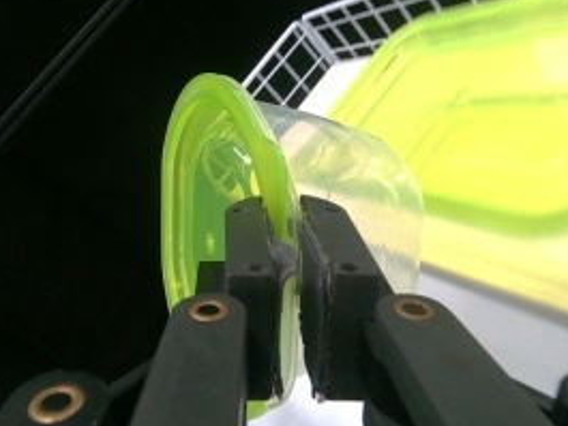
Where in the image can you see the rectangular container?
(541, 127)

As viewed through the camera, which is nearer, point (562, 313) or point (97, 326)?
point (562, 313)

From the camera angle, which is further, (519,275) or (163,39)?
(163,39)

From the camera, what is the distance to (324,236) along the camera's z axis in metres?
0.092

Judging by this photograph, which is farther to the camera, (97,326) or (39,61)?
(97,326)

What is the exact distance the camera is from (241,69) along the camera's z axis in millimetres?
1262

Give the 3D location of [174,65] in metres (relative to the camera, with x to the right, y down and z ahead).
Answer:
(-0.279, -0.377, 1.162)

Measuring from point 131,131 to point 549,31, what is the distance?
1.081 m

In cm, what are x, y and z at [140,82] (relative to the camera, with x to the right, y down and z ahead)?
(-35.8, -32.6, 112.7)

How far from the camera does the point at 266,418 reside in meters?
0.479

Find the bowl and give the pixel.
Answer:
(217, 180)

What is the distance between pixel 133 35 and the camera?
108.9cm

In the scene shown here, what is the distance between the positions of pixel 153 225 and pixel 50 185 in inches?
11.30

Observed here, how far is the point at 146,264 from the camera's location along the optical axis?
1.260 meters

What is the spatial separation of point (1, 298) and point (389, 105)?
1.139 metres

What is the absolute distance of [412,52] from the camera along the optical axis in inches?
9.73

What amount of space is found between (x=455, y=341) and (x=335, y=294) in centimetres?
2.0

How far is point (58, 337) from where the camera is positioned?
116.3 cm

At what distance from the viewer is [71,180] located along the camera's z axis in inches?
43.19
